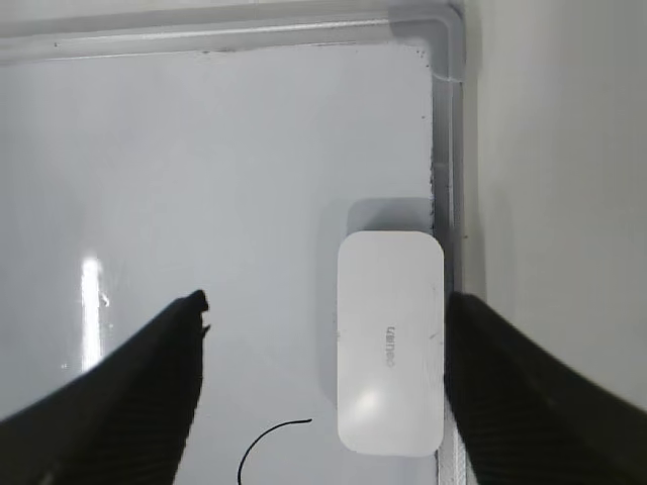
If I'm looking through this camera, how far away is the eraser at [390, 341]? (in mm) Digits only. 287
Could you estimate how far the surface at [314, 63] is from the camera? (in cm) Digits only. 31.3
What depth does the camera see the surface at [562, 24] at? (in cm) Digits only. 29.9
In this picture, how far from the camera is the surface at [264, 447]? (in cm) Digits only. 32.9
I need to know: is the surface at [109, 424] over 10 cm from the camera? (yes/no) no
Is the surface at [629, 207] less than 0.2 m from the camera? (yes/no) no
